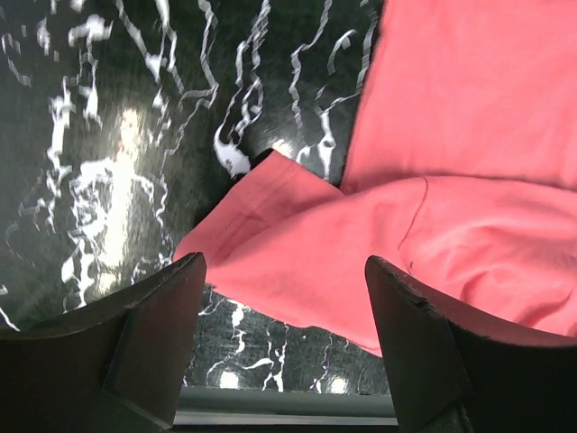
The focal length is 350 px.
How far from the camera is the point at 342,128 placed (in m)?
0.235

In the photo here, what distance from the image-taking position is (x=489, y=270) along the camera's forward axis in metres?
0.255

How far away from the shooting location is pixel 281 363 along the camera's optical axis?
27.8 centimetres

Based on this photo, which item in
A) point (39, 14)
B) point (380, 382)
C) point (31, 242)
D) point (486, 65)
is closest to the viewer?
point (39, 14)

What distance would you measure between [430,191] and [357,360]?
152 mm

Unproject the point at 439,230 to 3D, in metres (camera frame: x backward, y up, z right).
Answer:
(-0.242, -0.007, 0.103)

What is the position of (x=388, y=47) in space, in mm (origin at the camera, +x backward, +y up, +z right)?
(-226, 112, 64)

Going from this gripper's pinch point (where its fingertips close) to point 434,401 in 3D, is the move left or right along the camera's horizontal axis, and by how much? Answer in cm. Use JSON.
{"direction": "right", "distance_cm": 3.6}

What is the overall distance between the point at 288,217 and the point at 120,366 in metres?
0.158

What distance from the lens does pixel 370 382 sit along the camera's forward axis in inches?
11.93

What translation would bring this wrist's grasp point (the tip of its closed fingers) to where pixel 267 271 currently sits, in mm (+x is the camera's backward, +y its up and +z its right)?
(-76, -13, -13)

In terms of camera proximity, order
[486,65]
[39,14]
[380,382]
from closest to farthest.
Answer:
[39,14] < [486,65] < [380,382]

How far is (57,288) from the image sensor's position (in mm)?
224

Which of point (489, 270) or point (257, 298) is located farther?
point (489, 270)

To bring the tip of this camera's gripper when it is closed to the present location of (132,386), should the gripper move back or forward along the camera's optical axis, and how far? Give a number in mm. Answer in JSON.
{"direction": "back", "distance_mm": 65}

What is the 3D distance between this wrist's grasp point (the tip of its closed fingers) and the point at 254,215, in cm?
8.5

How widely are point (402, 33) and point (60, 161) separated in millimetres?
225

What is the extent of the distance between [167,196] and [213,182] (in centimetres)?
3.0

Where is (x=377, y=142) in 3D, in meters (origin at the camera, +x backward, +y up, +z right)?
(-0.240, 0.053, 0.060)

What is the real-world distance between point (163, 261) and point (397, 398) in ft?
0.569

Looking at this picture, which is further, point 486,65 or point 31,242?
point 486,65

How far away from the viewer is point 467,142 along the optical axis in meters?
0.250

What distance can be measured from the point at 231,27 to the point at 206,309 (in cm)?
18.5

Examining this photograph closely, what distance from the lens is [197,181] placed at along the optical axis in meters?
0.225

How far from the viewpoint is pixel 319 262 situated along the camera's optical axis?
0.232 m

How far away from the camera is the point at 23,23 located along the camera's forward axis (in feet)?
0.601
